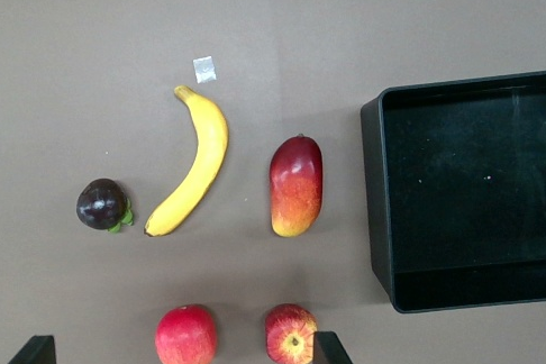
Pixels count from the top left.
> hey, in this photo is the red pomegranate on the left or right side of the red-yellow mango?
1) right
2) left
2
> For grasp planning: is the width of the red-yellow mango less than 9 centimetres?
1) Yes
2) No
1
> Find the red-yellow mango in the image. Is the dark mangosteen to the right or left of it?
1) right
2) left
2
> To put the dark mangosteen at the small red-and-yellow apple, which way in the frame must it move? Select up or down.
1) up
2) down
2
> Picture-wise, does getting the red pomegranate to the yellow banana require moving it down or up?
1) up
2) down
1
